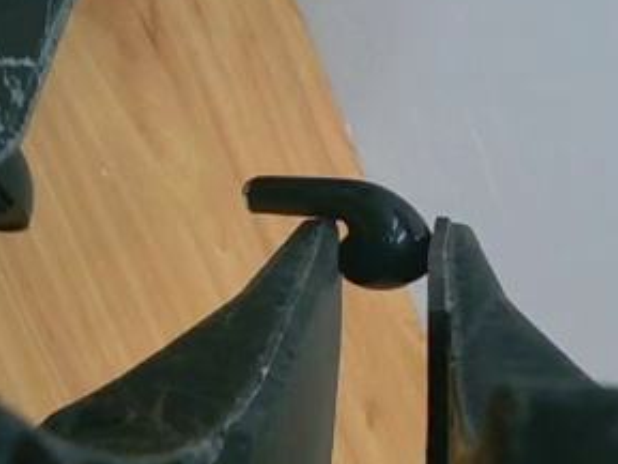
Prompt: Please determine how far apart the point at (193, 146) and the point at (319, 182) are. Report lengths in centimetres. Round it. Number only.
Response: 34

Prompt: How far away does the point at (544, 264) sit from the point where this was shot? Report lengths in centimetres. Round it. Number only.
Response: 56

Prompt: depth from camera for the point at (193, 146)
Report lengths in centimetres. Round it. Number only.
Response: 48

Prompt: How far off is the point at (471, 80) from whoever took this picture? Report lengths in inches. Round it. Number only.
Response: 21

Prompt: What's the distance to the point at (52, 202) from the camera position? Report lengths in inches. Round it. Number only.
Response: 16

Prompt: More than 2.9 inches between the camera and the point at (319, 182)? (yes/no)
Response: yes

